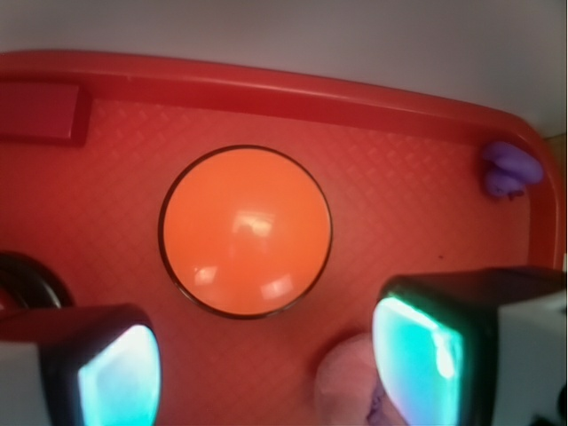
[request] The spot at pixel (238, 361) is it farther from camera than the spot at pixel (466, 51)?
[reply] Yes.
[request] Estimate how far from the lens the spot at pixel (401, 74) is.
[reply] 0.144 metres.
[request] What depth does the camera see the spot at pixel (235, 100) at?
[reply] 0.154 metres.
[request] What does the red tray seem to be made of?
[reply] The red tray seems to be made of plastic.
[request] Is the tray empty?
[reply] No, it holds several things.
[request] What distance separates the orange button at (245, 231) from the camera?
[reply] 0.123 metres.
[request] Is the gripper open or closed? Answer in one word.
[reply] Open
